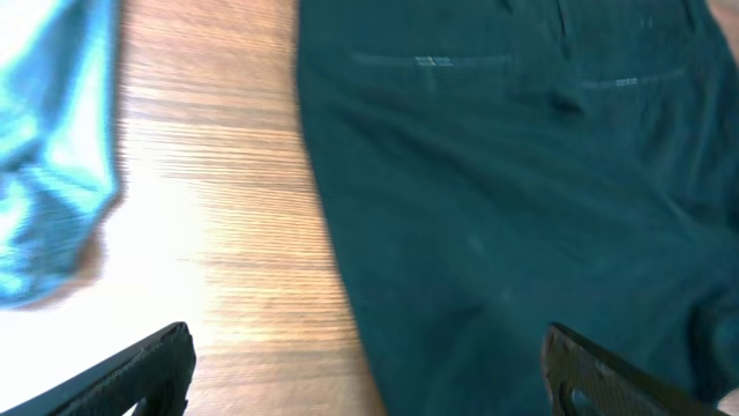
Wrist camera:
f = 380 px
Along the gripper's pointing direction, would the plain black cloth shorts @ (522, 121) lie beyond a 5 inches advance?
yes
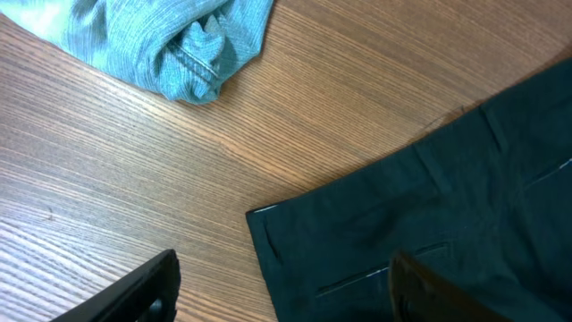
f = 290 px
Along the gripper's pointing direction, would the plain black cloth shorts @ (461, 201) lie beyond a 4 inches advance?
yes
